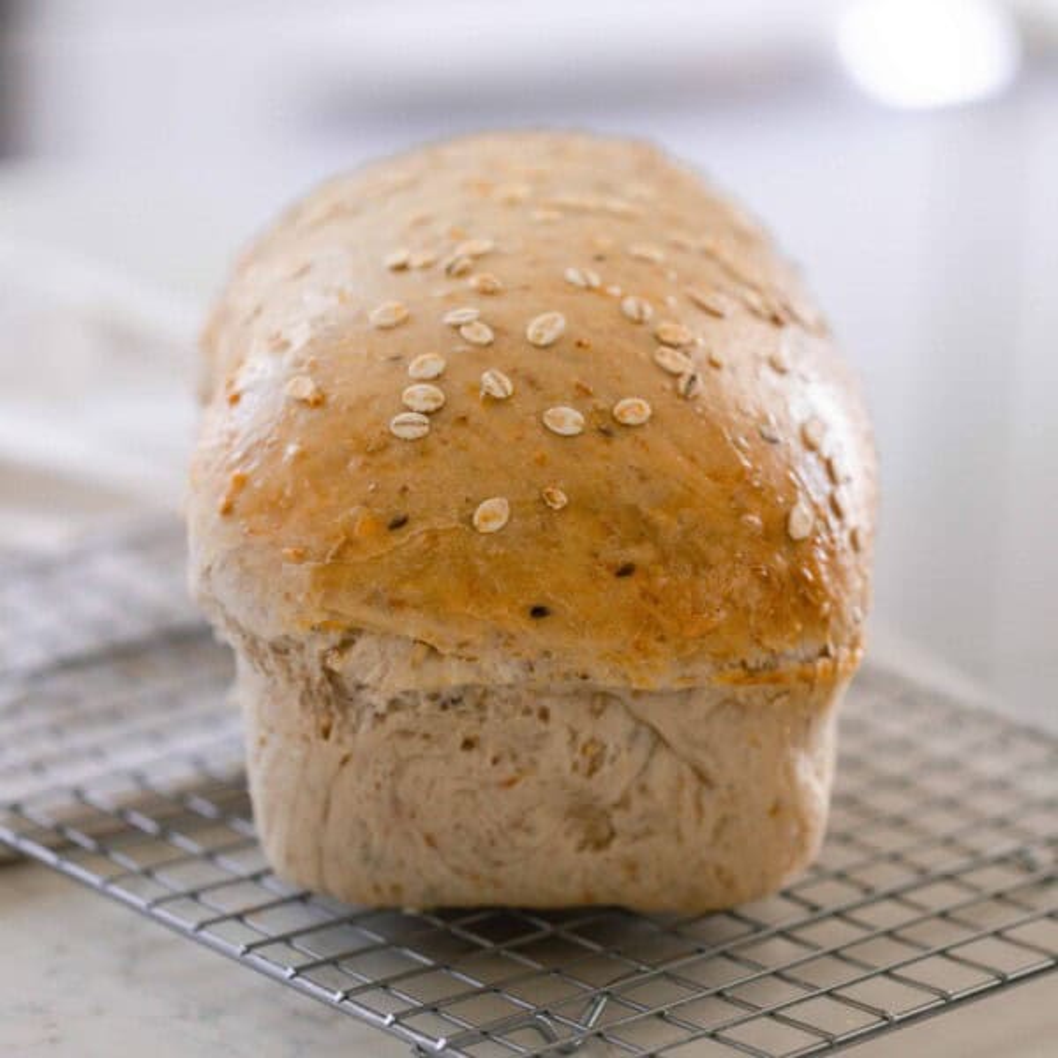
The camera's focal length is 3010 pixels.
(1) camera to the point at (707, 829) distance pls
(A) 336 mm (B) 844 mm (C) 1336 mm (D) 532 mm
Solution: D
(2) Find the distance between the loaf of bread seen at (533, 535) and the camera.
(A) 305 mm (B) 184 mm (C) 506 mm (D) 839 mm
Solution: C
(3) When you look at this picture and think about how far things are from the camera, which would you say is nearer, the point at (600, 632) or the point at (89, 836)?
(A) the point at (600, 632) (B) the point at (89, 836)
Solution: A
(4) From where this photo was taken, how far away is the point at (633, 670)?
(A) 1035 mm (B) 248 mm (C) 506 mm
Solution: C
